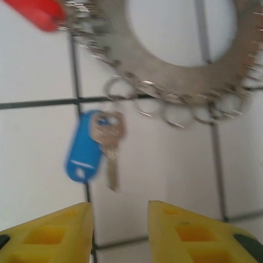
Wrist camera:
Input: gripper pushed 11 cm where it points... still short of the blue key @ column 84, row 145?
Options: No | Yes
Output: No
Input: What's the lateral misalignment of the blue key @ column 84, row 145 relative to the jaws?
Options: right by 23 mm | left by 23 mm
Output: left by 23 mm
